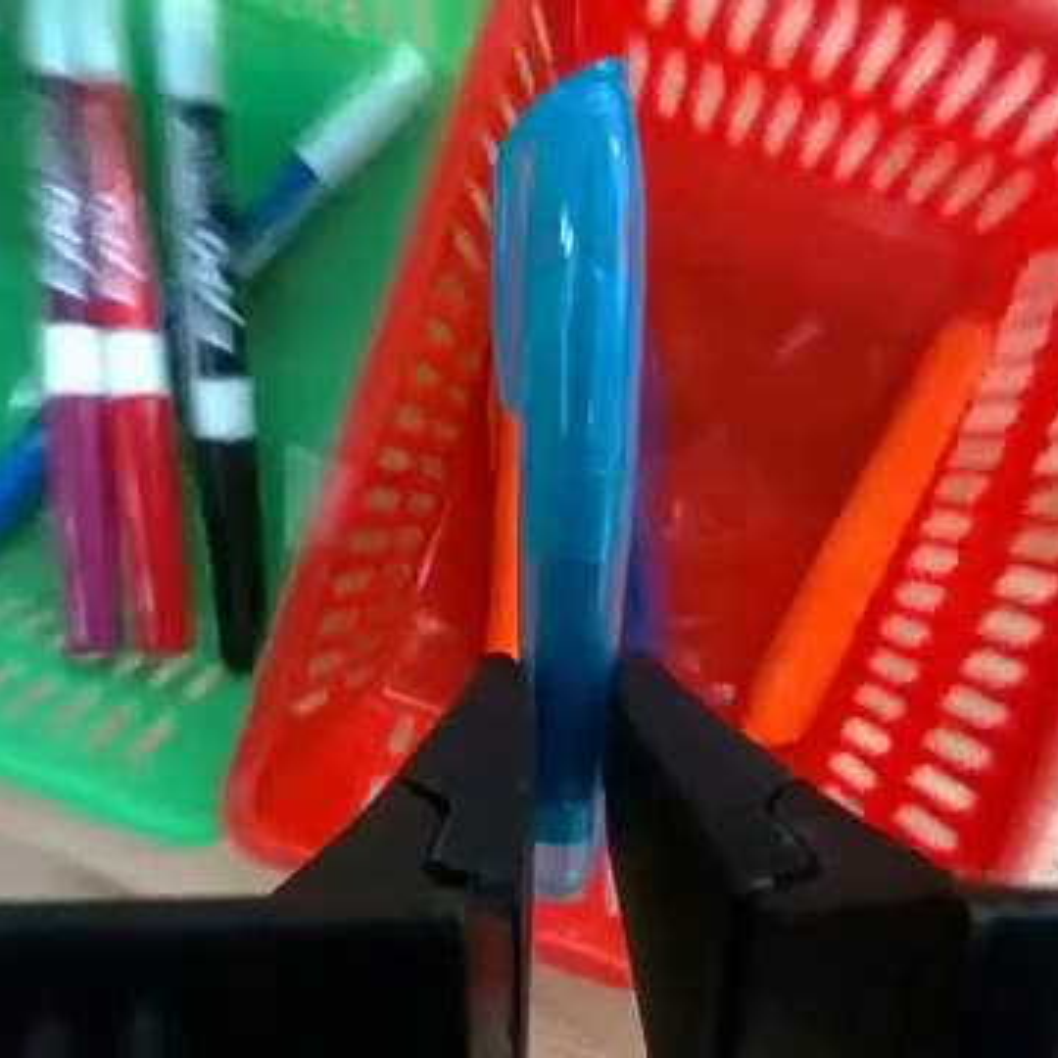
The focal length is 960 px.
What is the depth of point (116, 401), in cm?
17.1
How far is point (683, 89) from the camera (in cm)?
17.1
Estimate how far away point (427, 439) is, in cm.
16.4
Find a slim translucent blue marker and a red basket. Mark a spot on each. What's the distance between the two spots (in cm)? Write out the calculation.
Slim translucent blue marker: at (571, 260), depth ~ 7.9 cm
Red basket: at (938, 160), depth ~ 17.0 cm
Offset across the image ~ 8.7 cm
Depth offset = 17.0 - 7.9 = 9.1 cm
Distance = sqrt(offset across the image**2 + depth offset**2) = sqrt(8.7**2 + 9.1**2) = 12.6 cm
